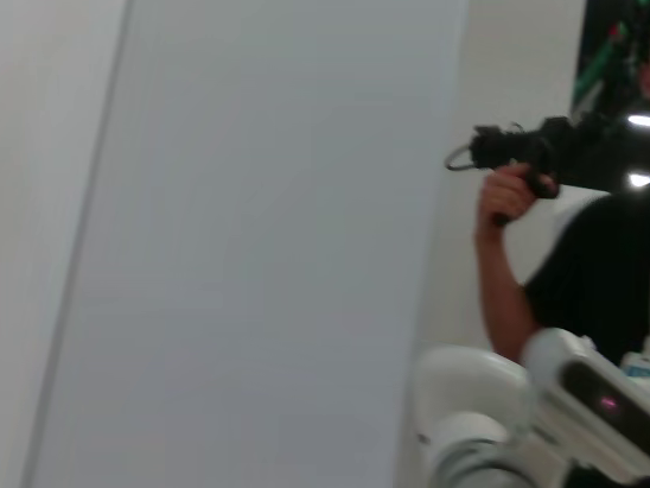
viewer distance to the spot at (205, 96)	78.5 centimeters
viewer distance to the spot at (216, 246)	76.6 centimeters
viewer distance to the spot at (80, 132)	73.5 centimeters
